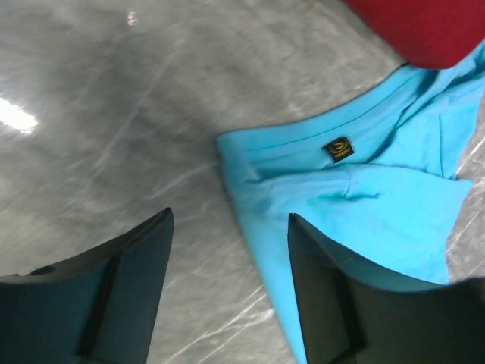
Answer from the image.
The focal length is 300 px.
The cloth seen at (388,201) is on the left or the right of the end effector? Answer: right
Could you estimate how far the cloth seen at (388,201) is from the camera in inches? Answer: 10.2 in
